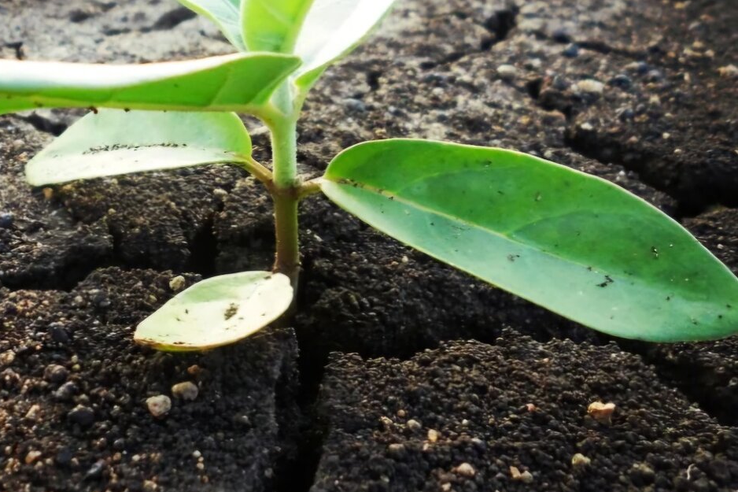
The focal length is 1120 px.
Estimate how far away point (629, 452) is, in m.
0.178
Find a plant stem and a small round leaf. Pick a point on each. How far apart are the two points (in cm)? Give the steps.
Plant stem: at (285, 196), depth ≈ 19.1 cm
Small round leaf: at (215, 311), depth ≈ 18.2 cm
Gap in the image plane ≈ 2.2 cm
Depth gap = 19.1 − 18.2 = 0.9 cm
Total distance = √(gap in the image plane² + depth gap²) = √(2.2² + 0.9²) = 2.4 cm
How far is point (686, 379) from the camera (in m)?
0.193
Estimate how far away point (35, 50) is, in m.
0.284
